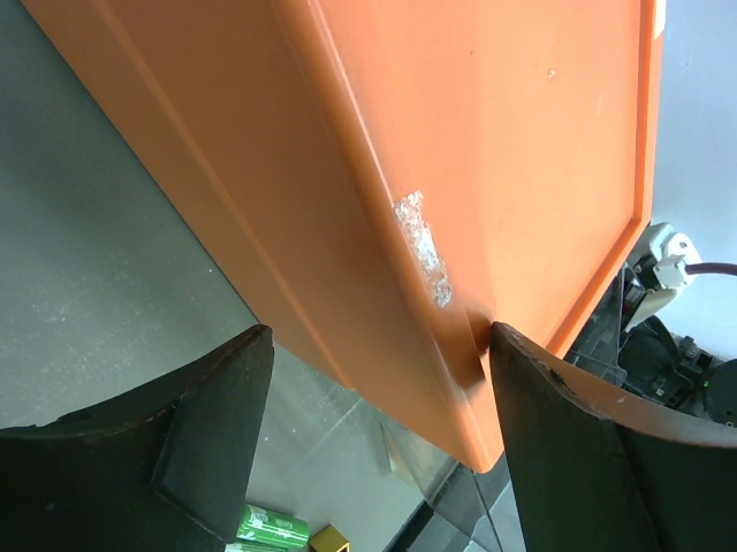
**Question:** Which is closest to the camera between the spot at pixel column 591, row 296 and the spot at pixel column 678, row 293? Return JSON.
**Answer:** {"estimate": "spot at pixel column 591, row 296"}

**Question:** hey which is further back, the spot at pixel column 134, row 21 or the spot at pixel column 500, row 220
Return JSON.
**Answer:** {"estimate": "spot at pixel column 500, row 220"}

**Question:** Depth of the spot at pixel column 476, row 238 from the viewer, in millimetres? Return JSON.
**Answer:** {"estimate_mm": 119}

**Question:** Checking: how far is the spot at pixel column 442, row 283 from my camera right now, in millimetres? Return JSON.
**Answer:** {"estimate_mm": 109}

**Question:** Distance of the spot at pixel column 518, row 99 from the lens, in millimetres? Return JSON.
**Answer:** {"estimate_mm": 118}

**Question:** What's the 3D distance the spot at pixel column 134, row 21 to the spot at pixel column 442, row 283, in millimetres? Return JSON.
**Answer:** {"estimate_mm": 94}

